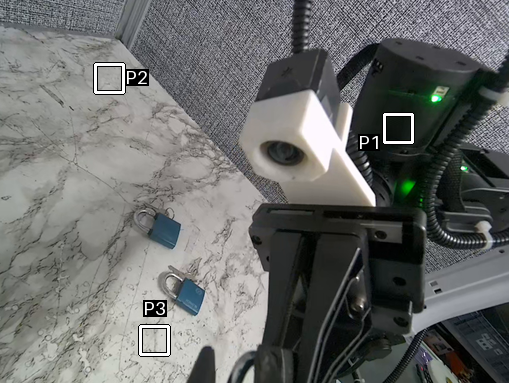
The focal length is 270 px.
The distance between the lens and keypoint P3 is 29.8 cm.
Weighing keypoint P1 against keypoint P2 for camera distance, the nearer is keypoint P1.
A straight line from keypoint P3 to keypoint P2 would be 48.7 cm long.
